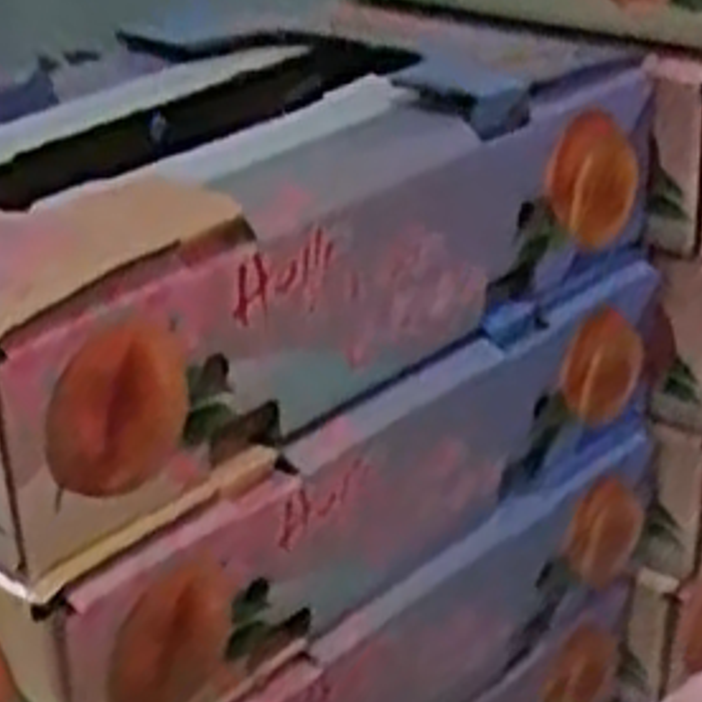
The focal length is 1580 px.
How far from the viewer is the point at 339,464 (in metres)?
0.682

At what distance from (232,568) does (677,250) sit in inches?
13.14

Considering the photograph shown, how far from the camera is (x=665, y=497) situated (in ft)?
2.965

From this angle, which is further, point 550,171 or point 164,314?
point 550,171

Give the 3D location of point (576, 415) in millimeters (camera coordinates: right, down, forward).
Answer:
(115, 34, 824)

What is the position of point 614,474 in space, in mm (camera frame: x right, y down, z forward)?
(142, 67, 868)

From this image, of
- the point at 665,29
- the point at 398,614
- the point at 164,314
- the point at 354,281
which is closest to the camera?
the point at 164,314

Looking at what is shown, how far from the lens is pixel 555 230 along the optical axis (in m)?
0.785

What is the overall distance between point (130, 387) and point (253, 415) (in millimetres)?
70

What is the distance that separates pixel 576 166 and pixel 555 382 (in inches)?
4.16

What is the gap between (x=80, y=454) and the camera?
572 mm

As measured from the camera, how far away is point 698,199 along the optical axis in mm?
837

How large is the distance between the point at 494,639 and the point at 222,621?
221 mm

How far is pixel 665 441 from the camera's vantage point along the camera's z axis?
89.1 centimetres

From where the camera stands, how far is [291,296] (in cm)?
64.4

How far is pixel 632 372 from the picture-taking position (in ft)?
2.807

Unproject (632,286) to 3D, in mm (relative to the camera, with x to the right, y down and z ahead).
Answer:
(144, -33, 836)

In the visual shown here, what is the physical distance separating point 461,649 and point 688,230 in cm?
24.7

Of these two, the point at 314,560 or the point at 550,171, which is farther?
the point at 550,171

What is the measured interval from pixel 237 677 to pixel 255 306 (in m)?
0.157

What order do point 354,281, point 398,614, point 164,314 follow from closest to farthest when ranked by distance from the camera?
1. point 164,314
2. point 354,281
3. point 398,614

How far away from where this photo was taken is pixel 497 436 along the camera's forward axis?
30.37 inches
